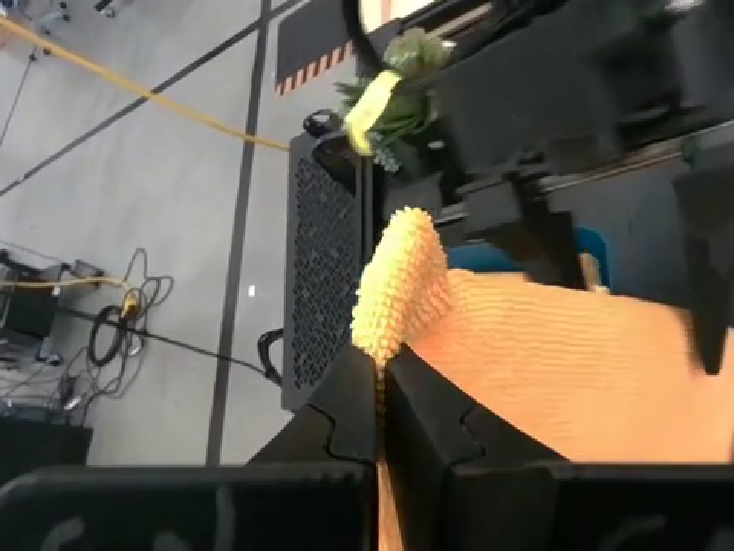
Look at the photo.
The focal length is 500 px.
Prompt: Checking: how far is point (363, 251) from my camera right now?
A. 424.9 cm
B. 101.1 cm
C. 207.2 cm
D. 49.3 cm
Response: D

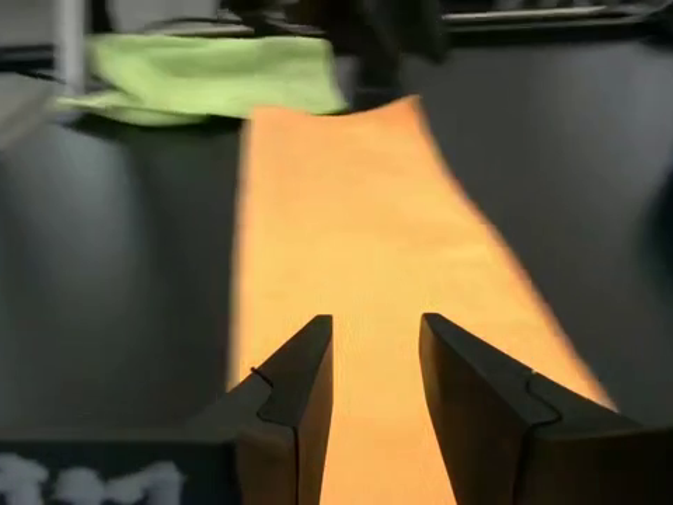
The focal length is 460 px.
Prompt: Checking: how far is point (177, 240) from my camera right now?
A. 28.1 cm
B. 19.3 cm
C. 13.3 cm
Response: A

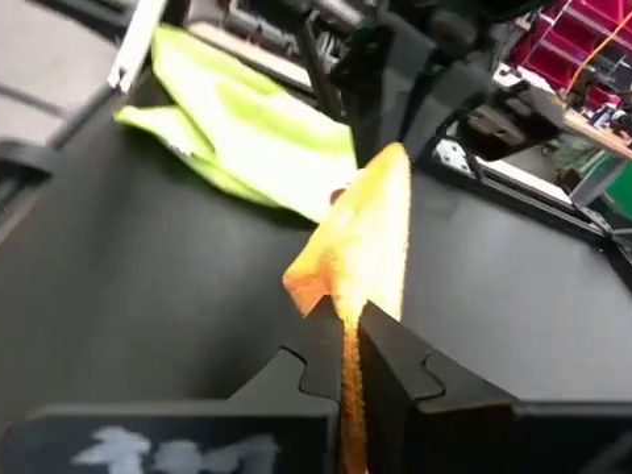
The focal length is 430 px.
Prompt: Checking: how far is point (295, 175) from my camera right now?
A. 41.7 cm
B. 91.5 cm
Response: A

